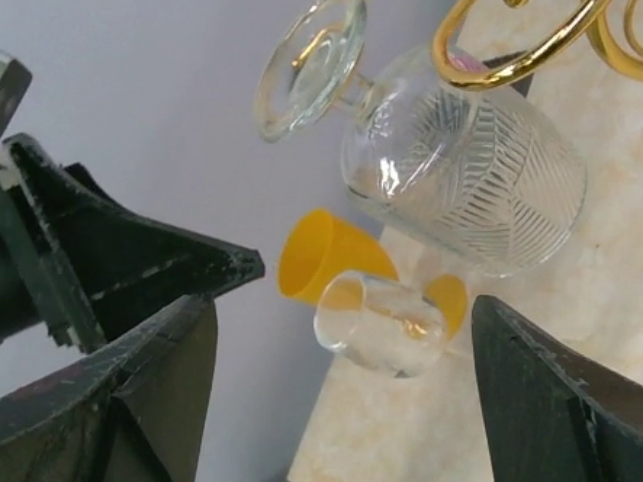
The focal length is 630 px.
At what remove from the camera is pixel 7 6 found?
2.024 ft

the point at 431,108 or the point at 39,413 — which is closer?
the point at 39,413

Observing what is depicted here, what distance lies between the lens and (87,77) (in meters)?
0.656

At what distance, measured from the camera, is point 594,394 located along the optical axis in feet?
0.279

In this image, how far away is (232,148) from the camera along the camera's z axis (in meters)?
0.733

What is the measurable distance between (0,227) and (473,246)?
0.200m

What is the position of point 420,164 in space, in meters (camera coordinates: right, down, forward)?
(0.033, -0.026, 0.209)

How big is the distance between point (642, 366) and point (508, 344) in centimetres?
37.7

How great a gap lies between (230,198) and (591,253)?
16.07 inches

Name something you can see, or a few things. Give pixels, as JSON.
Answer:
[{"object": "clear ribbed wine glass", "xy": [466, 173]}]

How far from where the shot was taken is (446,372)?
23.22 inches

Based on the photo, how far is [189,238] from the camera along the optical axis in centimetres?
29.3

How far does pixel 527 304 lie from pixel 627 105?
193 mm

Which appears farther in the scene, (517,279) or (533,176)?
(517,279)

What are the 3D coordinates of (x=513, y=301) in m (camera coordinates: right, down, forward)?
(0.172, 0.054, 0.554)

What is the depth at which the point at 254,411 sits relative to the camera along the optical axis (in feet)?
2.569

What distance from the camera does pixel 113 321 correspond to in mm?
286

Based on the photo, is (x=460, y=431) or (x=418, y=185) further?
(x=460, y=431)
